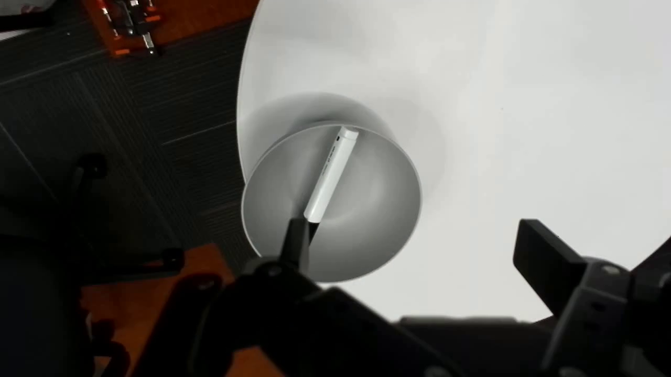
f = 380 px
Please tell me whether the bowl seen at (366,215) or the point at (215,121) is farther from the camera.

The point at (215,121)

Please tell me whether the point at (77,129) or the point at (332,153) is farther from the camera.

The point at (77,129)

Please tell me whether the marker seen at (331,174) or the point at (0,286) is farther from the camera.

The point at (0,286)

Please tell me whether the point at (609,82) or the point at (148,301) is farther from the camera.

The point at (148,301)

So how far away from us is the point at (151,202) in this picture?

1191 mm

